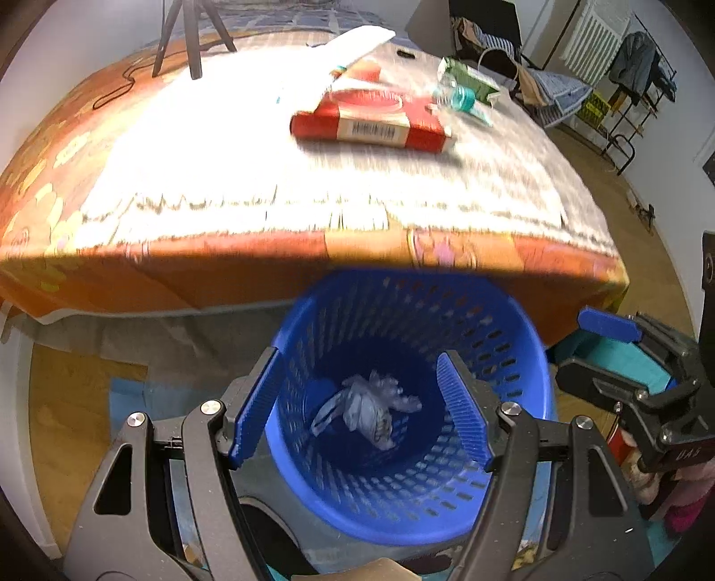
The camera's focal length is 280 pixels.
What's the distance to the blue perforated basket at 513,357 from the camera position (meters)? Its depth is about 0.249 m.
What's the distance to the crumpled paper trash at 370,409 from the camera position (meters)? Its depth is about 0.363 m.
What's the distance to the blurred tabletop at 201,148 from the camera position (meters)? Its depth is about 0.181 m.
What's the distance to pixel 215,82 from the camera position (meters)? Its depth is about 0.238 m.
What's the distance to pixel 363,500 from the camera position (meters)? Its depth is about 0.199 m.
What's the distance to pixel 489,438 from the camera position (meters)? Its depth is about 0.062 m.
